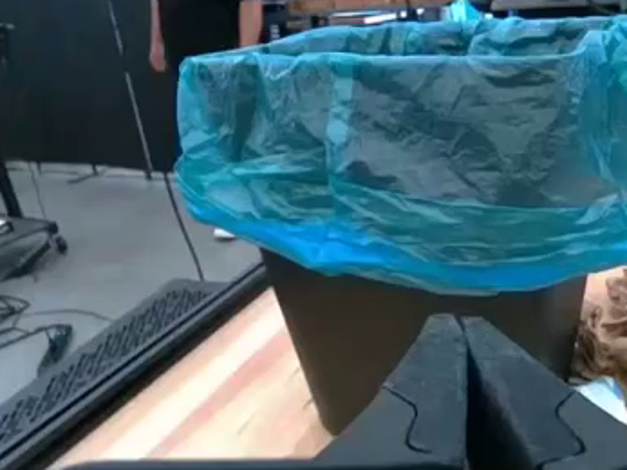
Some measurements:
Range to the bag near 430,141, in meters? 0.208 meters.
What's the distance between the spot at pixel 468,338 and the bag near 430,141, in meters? 0.129 meters.
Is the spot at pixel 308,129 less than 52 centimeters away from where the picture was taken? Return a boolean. True
